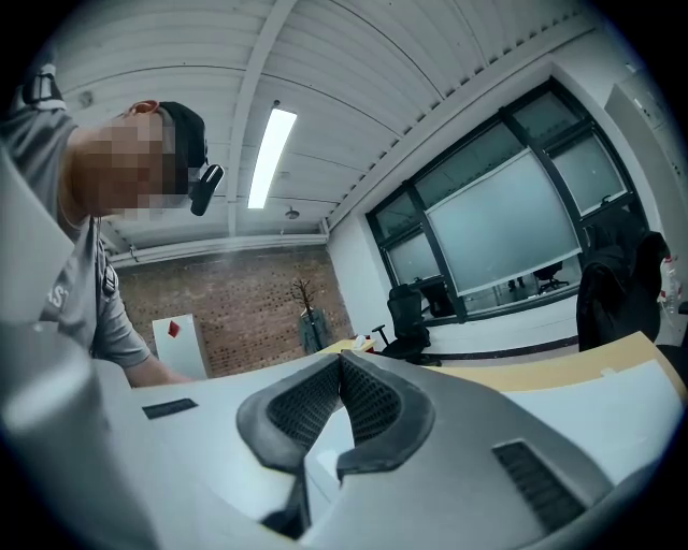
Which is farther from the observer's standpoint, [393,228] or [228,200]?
[393,228]

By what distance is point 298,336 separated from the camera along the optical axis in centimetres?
277.2

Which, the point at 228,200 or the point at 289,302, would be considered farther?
the point at 289,302

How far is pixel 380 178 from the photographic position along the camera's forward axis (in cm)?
221.2

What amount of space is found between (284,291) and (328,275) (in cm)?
104.7

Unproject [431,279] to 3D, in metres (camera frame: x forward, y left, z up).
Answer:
(2.206, -1.346, -0.113)

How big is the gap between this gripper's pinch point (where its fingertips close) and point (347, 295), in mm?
3346

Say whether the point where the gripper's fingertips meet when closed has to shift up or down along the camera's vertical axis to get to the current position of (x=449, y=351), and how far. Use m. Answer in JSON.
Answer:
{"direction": "down", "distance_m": 0.999}

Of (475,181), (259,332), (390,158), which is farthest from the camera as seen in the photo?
(259,332)

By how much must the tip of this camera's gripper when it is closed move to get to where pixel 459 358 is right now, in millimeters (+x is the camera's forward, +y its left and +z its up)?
(1533, -1514, -1037)

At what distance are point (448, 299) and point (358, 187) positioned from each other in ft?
7.510

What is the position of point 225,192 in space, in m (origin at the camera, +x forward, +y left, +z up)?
(1.753, 1.514, 1.047)

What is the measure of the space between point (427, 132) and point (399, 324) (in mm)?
2592

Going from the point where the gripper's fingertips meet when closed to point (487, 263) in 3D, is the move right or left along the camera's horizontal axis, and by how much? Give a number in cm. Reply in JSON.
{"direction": "right", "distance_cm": 186.5}

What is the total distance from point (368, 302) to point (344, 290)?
68.8cm

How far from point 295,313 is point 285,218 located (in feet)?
5.831

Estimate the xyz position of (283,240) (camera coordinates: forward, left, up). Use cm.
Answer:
(286.3, 104.6, 59.0)

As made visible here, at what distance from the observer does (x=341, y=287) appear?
139.72 inches

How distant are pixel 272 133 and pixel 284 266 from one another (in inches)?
92.94

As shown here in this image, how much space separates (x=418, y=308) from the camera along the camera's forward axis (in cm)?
191.8

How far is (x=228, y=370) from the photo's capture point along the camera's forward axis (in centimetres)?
199.9

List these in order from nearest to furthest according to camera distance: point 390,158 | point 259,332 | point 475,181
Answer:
point 475,181
point 390,158
point 259,332

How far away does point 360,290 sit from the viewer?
3083 millimetres

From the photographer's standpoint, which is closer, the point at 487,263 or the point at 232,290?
the point at 487,263

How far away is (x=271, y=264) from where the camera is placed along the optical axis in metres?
2.948

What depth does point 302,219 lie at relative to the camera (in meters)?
3.131

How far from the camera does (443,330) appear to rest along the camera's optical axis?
2.032 meters
